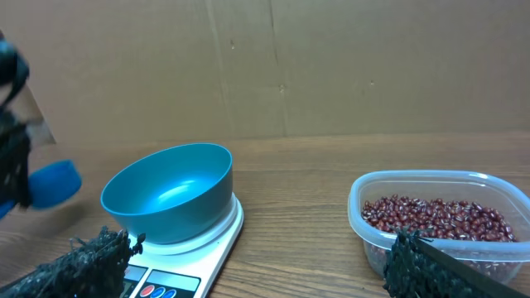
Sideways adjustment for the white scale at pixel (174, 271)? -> left by 0.101 metres
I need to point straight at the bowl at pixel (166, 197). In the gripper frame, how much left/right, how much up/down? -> left by 0.148 metres, then down by 0.168 metres
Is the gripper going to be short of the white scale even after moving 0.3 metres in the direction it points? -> no
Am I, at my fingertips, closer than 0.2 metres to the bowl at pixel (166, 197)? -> no
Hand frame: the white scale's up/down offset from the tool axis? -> down by 0.184 metres
